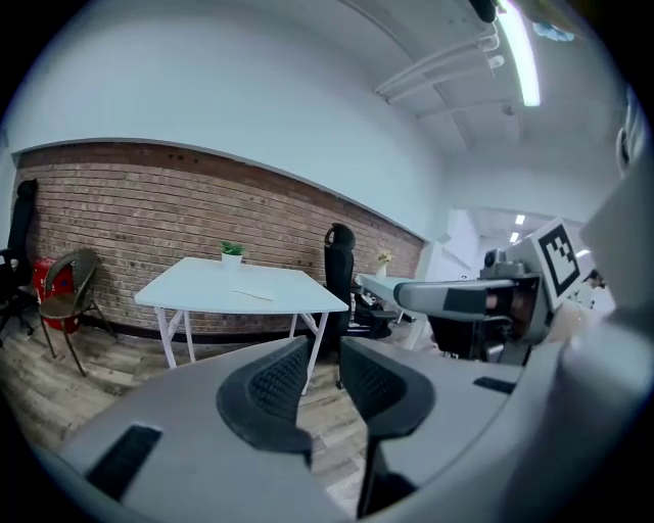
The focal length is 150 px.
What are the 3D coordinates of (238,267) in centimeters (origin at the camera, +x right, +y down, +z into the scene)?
(-48.8, 3.5, 78.6)

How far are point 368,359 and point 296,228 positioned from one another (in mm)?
1259

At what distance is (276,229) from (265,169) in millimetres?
474

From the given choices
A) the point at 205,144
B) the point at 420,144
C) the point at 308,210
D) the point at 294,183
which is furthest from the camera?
the point at 420,144

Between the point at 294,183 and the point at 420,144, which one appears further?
the point at 420,144

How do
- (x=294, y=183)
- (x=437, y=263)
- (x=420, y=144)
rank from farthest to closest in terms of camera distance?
(x=437, y=263)
(x=420, y=144)
(x=294, y=183)

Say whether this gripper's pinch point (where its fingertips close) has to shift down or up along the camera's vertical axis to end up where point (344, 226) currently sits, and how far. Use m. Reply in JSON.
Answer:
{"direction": "up", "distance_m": 0.282}

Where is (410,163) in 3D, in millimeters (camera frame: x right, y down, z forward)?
(1063, -1240, 1643)

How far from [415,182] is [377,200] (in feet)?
2.750

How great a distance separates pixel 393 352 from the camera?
0.070m

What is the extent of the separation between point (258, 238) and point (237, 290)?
2.147 ft

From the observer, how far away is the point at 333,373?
1133 mm

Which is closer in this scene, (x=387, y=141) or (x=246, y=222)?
(x=246, y=222)

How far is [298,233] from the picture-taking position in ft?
4.188

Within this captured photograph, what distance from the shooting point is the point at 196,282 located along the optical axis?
1.687 feet

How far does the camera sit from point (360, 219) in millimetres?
1587

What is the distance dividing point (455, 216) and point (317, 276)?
2.616 m

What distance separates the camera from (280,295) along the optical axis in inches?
24.81

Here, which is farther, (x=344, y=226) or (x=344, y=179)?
(x=344, y=179)

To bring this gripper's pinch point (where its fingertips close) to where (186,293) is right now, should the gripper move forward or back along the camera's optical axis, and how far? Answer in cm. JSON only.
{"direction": "forward", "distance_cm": 30.4}

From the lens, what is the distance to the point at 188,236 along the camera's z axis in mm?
850

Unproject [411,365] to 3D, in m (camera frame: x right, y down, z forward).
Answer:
(0.035, 0.044, 0.053)

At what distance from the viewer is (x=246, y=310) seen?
460 millimetres

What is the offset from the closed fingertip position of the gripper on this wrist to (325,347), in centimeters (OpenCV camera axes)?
(-2.3, 79.3, 127.1)

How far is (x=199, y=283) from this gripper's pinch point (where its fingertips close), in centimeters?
66.3

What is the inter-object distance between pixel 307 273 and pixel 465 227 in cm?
461.8

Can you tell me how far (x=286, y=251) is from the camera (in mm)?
1255
